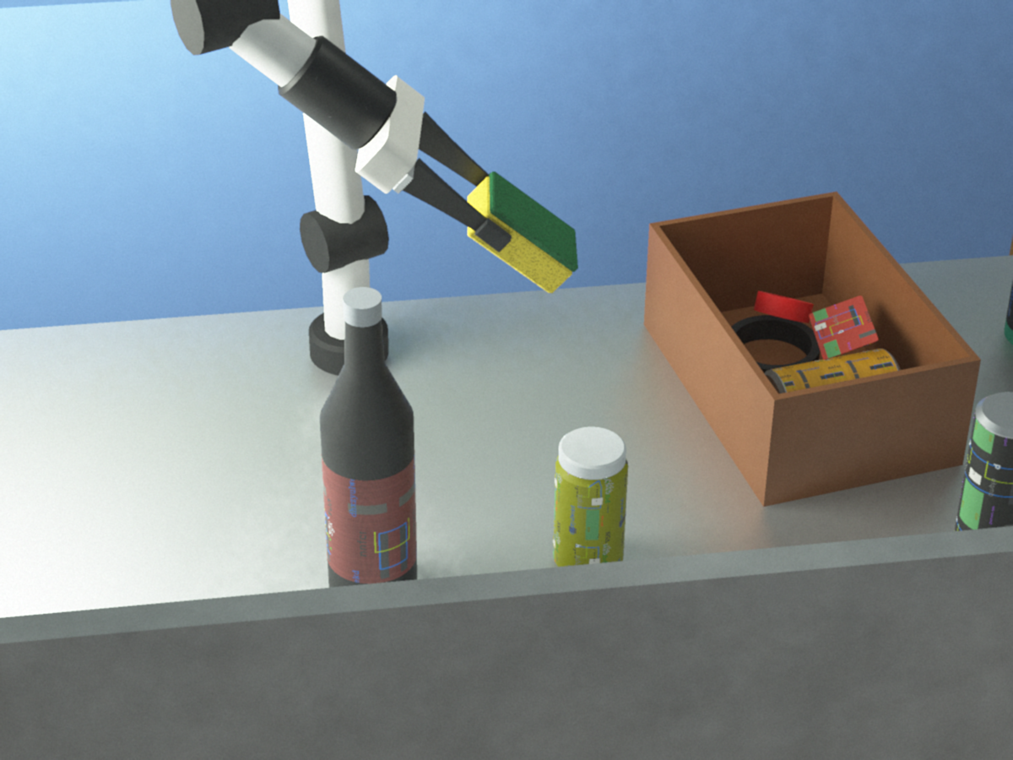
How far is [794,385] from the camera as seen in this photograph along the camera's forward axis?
6.462 feet

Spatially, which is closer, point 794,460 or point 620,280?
point 794,460

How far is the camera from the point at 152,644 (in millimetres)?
1104

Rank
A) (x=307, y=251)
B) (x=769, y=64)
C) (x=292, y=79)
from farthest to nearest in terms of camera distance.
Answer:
1. (x=769, y=64)
2. (x=307, y=251)
3. (x=292, y=79)

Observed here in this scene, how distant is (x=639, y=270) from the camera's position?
8.604ft

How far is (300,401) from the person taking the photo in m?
2.054

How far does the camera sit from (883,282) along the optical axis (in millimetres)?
2059

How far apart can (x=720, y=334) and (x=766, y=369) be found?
11.5 centimetres

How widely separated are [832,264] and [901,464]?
0.286 m

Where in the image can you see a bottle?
(368,458)

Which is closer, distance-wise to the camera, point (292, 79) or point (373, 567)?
point (292, 79)

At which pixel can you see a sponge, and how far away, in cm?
(530, 233), 171.0 cm

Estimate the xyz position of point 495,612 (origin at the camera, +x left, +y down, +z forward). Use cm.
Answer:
(0.6, 12.2, 112.5)

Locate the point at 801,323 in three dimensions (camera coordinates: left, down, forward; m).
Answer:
(-0.291, -0.055, 2.117)

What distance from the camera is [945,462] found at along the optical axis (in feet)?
6.476

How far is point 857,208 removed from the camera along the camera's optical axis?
2614 millimetres

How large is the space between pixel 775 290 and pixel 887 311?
0.153 meters

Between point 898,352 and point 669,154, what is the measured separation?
1.846 ft

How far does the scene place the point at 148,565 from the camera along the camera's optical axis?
1862mm
